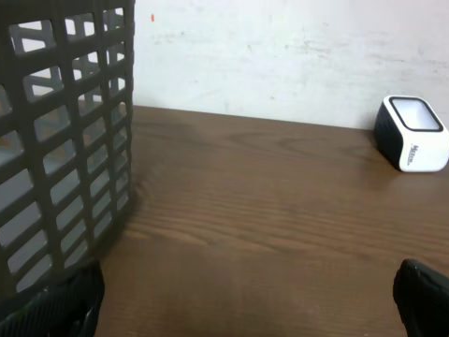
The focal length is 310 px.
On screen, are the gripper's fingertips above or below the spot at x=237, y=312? Above
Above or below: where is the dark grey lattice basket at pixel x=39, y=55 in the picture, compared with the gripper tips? Above
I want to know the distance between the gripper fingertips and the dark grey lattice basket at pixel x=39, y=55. Approx. 5.7 in
